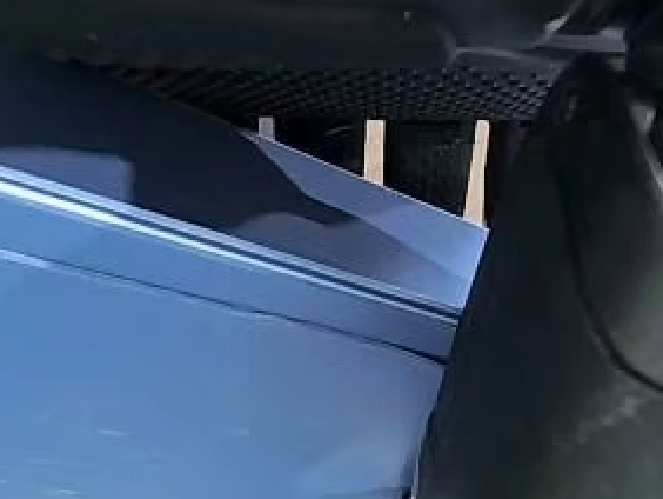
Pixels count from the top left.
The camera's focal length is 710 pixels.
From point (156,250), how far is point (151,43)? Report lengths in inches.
1.0 inches
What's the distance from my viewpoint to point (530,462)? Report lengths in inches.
2.5 inches
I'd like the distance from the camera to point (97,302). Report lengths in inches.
3.4 inches
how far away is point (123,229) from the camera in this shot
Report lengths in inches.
3.2 inches
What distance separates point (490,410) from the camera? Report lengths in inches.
2.7 inches
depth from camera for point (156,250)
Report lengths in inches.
3.3 inches
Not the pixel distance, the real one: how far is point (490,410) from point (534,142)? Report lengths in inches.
1.0 inches
